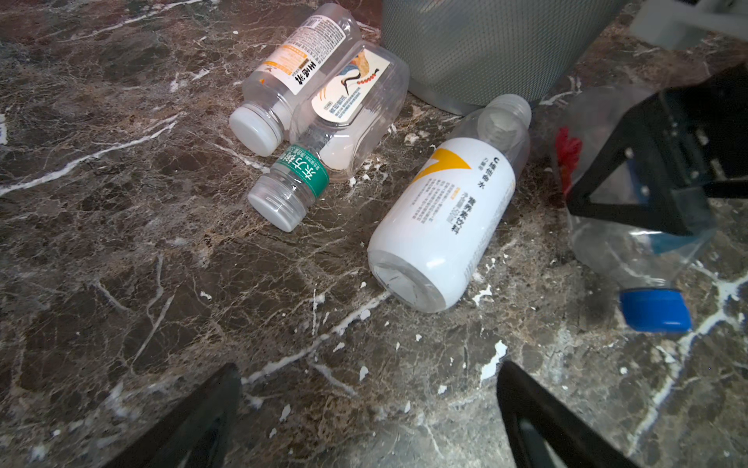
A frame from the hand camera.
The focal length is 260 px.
Operator: Which direction, up or down in its own view, must the hand go to point right at the white-labelled bottle at column 432, row 234?
Robot: up
Operator: In the approach direction, what's the distance between the fingertips and the white-labelled bottle at column 432, row 234? Give it in m.
Robot: 0.069 metres
Operator: Is the white-labelled bottle at column 432, row 234 further left than the gripper is? (yes/no)
Robot: no
